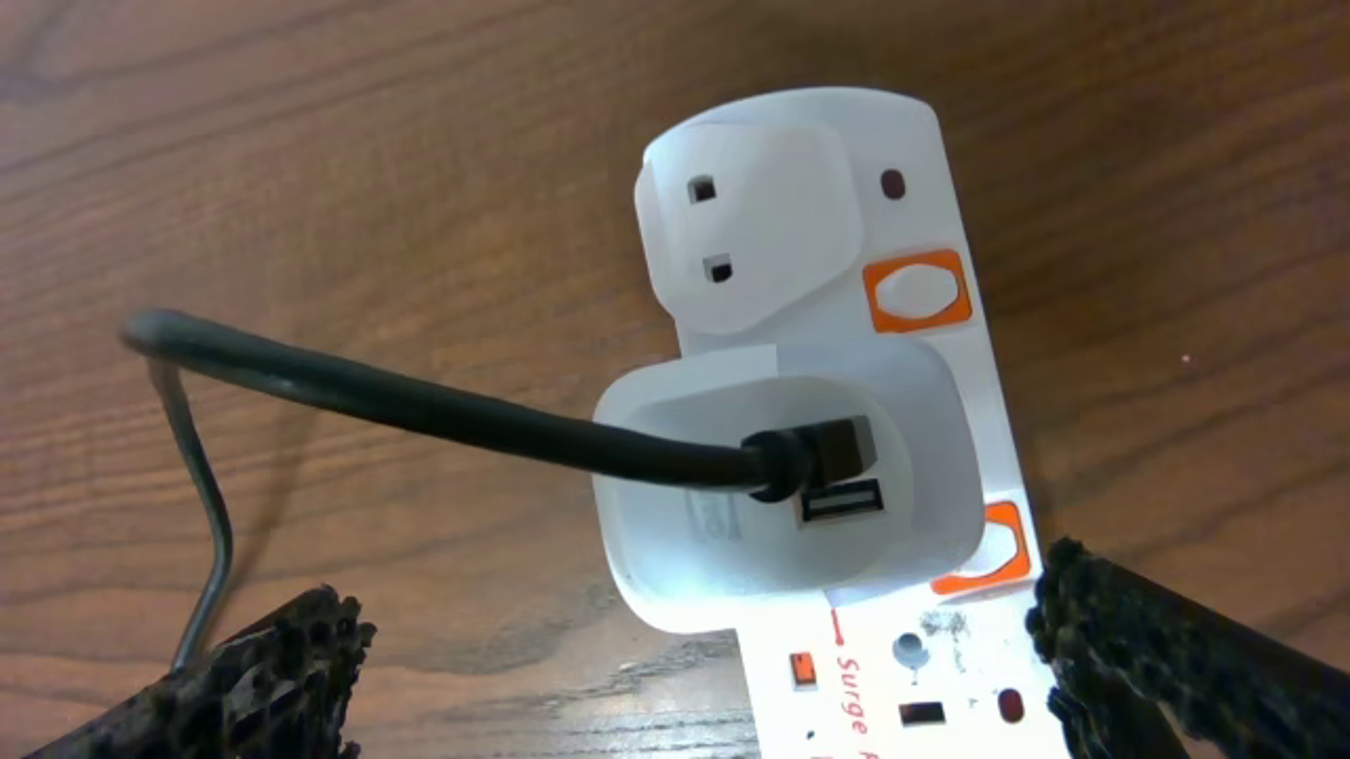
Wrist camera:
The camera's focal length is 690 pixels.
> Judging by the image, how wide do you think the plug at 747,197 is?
4.7 centimeters
